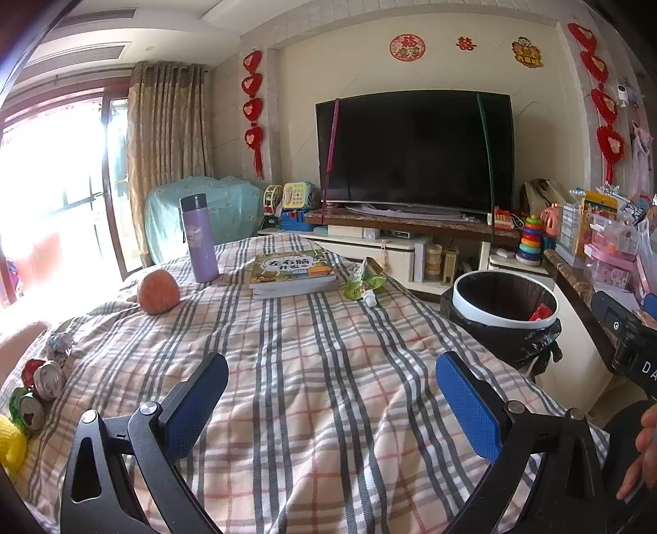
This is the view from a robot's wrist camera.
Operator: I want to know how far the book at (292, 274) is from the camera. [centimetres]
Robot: 46.4 cm
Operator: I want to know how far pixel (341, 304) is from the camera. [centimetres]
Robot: 40.4 cm
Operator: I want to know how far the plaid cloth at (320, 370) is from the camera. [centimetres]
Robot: 26.6 cm
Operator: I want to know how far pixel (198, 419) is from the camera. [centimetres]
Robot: 7.3 cm
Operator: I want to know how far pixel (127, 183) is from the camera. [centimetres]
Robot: 159.0 cm
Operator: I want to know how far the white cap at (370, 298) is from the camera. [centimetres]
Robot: 39.4 cm
